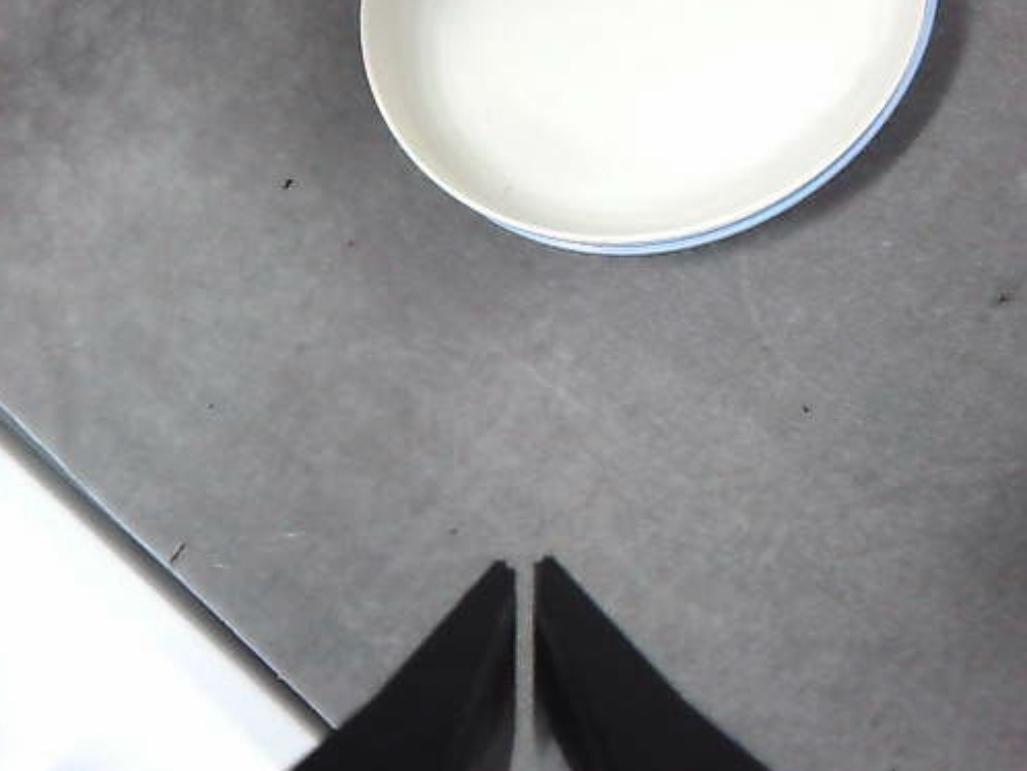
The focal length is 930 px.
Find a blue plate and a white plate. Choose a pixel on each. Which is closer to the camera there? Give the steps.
Blue plate: pixel (924, 19), depth ≈ 30.8 cm
White plate: pixel (648, 42), depth ≈ 35.8 cm
Compare the depths: 30.8 < 35.8
Answer: blue plate
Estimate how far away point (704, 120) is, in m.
0.34
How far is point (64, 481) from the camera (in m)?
0.39
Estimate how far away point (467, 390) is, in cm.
35.1
